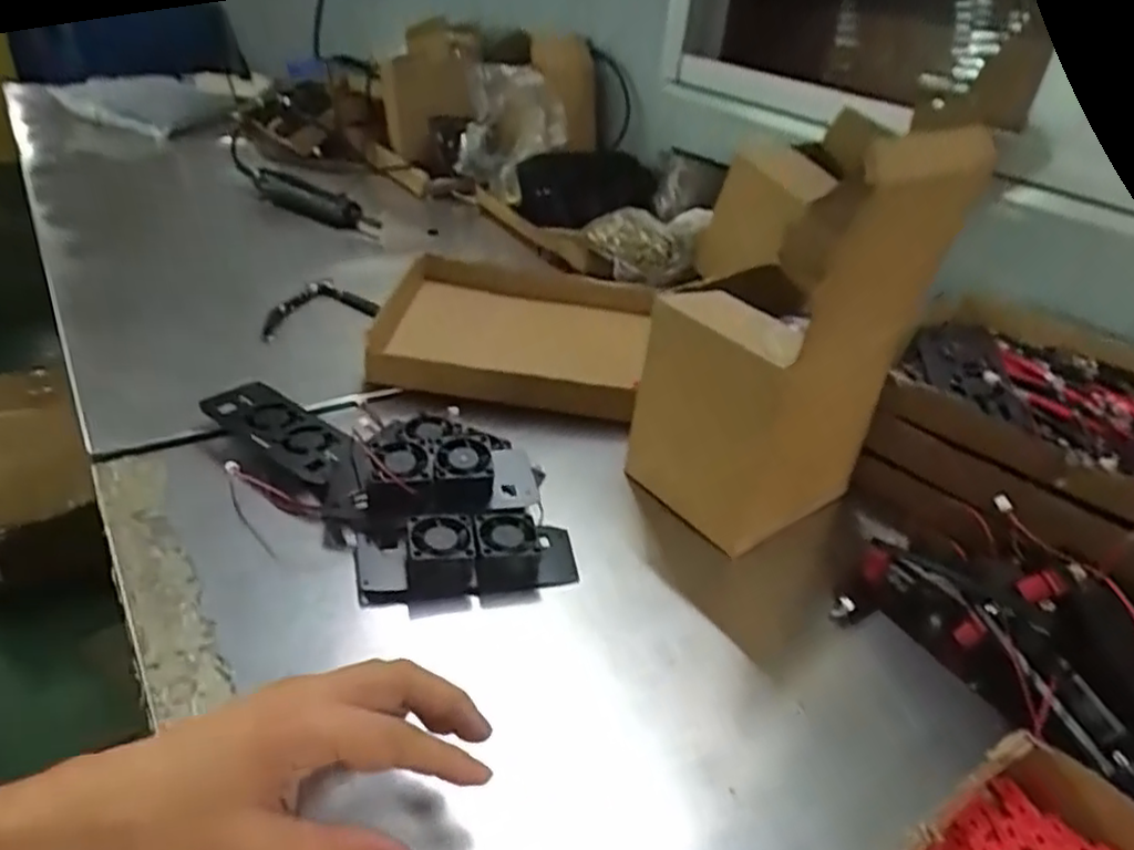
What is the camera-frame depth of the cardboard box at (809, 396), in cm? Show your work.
Edge pixels: (927, 133), (731, 558)
Real size parallel to the image plane ≈ 32.3 cm
Size in the image = √((927 - 731)² + (558 - 133)²) = 468 px
Focal length ≈ 750 px
Distance = focal length × real size / size in the image = 750 × 32.3 / 468 = 51.8 cm
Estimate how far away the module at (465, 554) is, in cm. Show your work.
Edge pixels: (354, 568), (571, 545)
Real size parallel to the image plane ≈ 14.2 cm
Size in the image = √((571 - 354)² + (568 - 545)²) = 218 px
Distance = focal length × real size / size in the image = 750 × 14.2 / 218 = 48.9 cm
